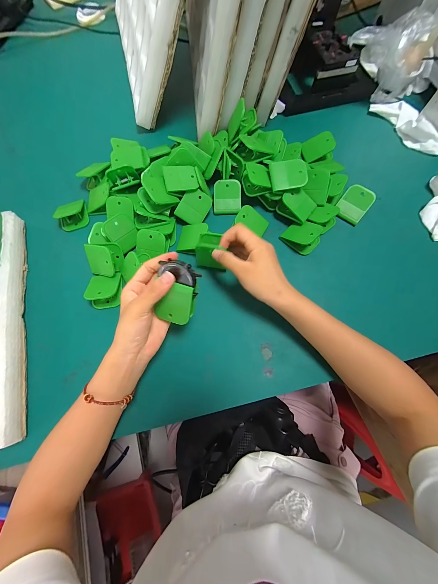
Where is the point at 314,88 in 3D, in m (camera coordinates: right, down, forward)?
(0.196, -0.416, 0.460)

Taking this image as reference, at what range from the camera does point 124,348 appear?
253 mm

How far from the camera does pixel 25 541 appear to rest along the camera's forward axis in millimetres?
220

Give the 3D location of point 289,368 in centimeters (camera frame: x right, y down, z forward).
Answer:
(9.9, 10.7, 31.3)

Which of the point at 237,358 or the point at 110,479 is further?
the point at 110,479

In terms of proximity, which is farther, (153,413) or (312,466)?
(312,466)

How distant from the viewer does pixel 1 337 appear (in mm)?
308

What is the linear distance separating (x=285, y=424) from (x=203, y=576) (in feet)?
0.86

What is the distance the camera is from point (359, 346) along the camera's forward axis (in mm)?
267

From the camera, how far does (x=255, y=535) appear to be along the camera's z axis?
21.5 cm

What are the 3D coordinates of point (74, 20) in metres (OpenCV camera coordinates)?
(-0.383, -0.719, 0.596)

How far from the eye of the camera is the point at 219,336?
1.126ft

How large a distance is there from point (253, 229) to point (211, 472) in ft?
1.33

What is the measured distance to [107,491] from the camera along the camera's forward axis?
58.3 centimetres

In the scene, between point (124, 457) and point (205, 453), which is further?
point (124, 457)

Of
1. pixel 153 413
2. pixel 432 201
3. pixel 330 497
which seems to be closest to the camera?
pixel 330 497

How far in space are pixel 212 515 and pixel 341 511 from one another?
15.6 centimetres

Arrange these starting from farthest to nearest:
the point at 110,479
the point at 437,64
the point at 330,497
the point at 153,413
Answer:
the point at 110,479
the point at 437,64
the point at 153,413
the point at 330,497

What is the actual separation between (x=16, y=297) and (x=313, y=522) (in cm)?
48.6

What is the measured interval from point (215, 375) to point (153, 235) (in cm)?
23.4

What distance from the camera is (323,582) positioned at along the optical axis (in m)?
0.17

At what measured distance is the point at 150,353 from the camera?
277 millimetres

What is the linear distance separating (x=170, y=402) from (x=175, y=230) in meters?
0.27
